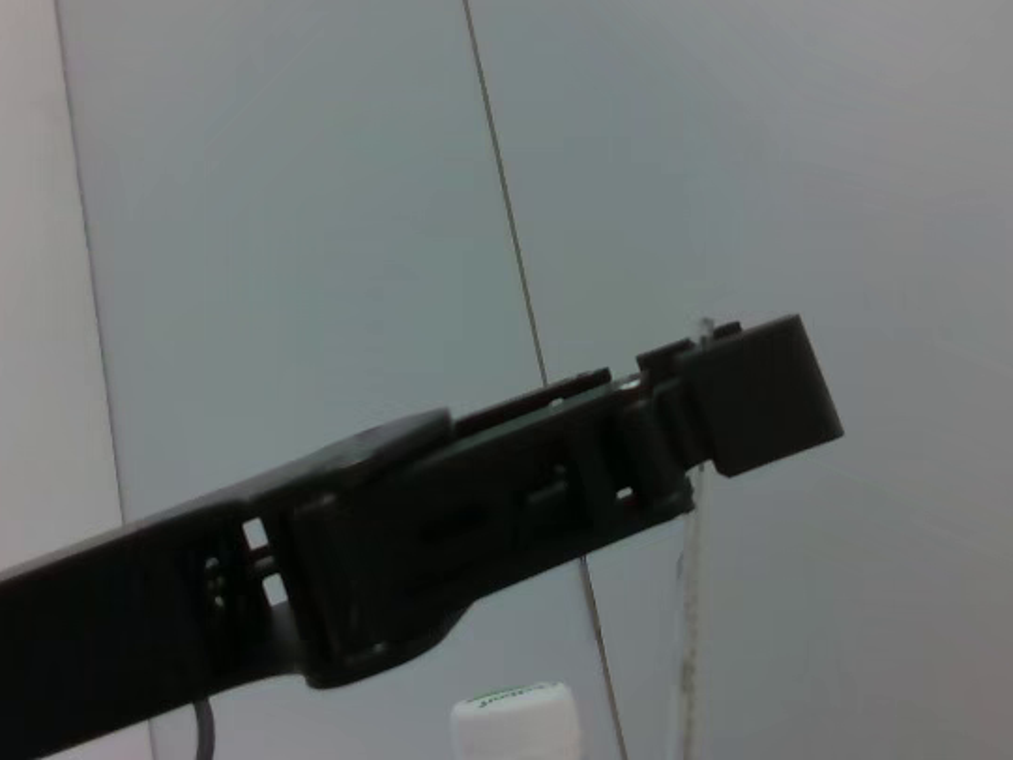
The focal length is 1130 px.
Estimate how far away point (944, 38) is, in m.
0.467
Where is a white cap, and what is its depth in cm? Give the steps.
Location: (515, 723)
Edge pixels: (452, 721), (577, 721)
Span in pixels = 577 - 452 = 125 px
Physical span ≈ 3.1 cm
Depth = focal length × physical span / span in pixels = 1130 × 3.1 / 125 = 28.0 cm
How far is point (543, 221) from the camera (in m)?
0.590
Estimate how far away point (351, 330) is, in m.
0.677
